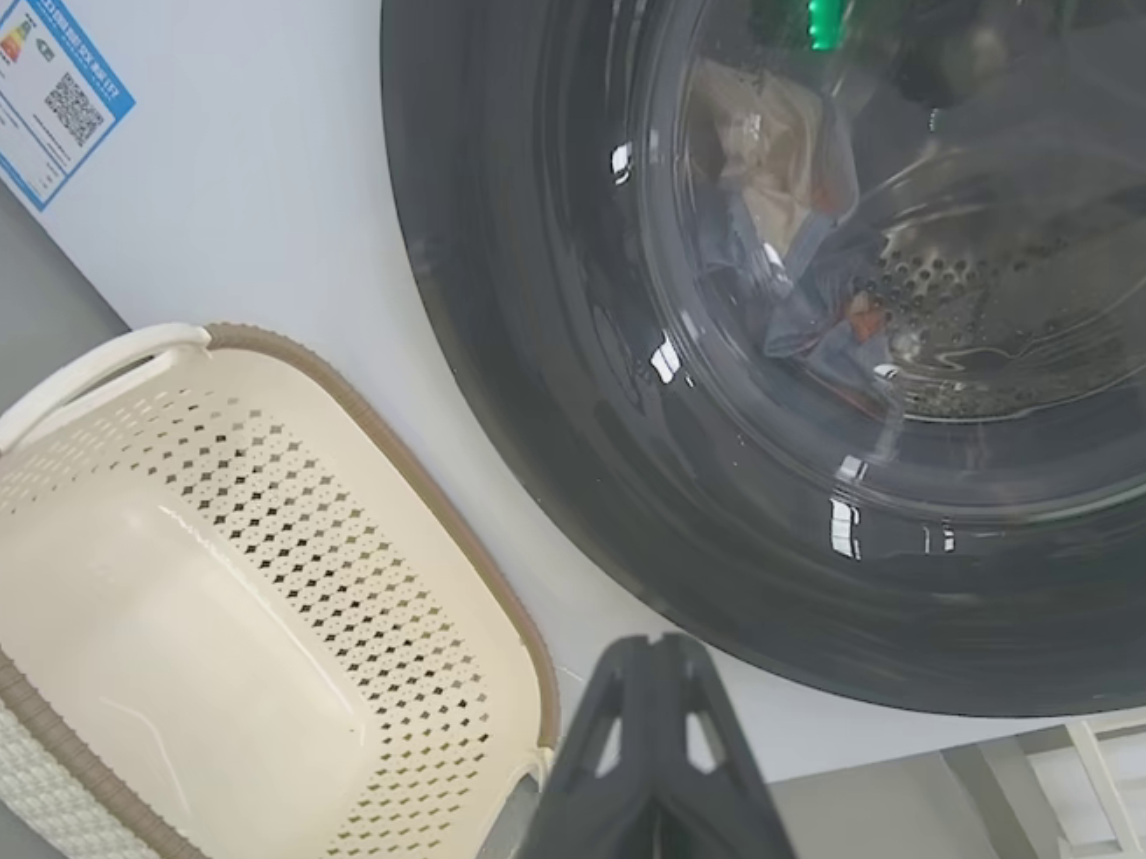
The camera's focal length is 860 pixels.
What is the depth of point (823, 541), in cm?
40.0
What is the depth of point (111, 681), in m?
0.43
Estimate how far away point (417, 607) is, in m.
0.51
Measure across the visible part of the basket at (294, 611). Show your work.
Real size ≈ 23.3 cm
Edge pixels: (58, 848), (428, 478)
Apparent size = sqrt((428 - 58)^2 + (848 - 478)^2) = 523 px
